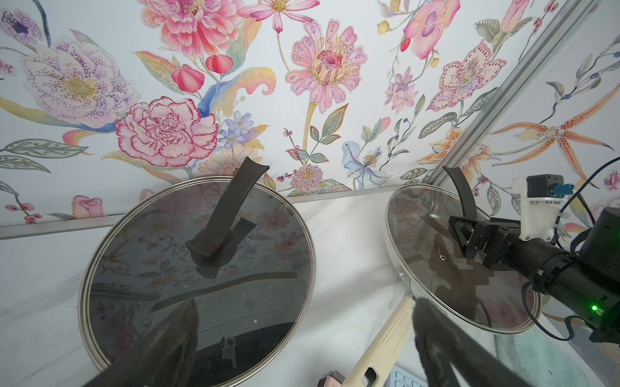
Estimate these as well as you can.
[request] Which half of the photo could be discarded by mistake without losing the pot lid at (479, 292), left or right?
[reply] left
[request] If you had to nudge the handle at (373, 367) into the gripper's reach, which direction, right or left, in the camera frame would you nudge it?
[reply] left
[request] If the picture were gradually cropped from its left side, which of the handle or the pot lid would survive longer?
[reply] the pot lid
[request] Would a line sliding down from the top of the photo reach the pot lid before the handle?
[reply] yes
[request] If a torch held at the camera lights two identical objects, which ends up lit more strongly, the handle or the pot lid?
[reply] the handle
